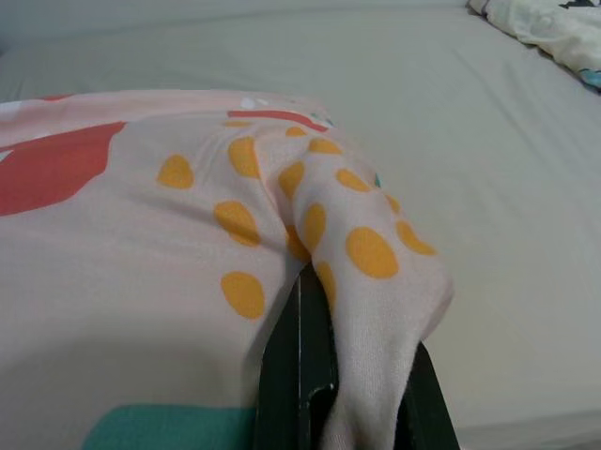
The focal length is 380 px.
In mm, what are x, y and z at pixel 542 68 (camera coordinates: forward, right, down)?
(742, 476, -302)

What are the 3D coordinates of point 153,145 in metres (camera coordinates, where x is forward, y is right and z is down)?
(0.136, -0.052, -0.027)

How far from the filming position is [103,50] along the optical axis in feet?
2.775

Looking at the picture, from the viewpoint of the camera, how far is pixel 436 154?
0.577 m

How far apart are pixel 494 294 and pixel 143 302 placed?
435 mm

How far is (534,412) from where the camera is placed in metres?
0.376

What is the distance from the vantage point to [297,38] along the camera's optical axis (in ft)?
2.724

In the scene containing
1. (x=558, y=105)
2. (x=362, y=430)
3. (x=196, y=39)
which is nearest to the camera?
(x=362, y=430)

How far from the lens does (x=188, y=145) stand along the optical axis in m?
0.136

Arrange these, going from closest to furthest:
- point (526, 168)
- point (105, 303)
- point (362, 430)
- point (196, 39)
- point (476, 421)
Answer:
1. point (362, 430)
2. point (105, 303)
3. point (476, 421)
4. point (526, 168)
5. point (196, 39)

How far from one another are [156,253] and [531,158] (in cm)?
62.0

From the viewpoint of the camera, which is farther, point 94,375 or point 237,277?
point 237,277

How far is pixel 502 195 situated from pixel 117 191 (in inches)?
20.87

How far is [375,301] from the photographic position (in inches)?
2.83

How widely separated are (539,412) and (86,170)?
1.468ft

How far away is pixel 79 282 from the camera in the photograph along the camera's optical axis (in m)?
0.090

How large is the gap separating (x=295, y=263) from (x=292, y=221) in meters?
0.013

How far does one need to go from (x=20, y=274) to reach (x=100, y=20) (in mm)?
982

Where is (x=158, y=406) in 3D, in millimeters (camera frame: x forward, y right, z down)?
(73, -27, 35)

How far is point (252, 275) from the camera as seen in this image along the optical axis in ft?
0.338

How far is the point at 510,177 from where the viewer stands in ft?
1.796

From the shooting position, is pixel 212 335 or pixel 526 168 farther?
pixel 526 168

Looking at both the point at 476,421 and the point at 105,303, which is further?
the point at 476,421
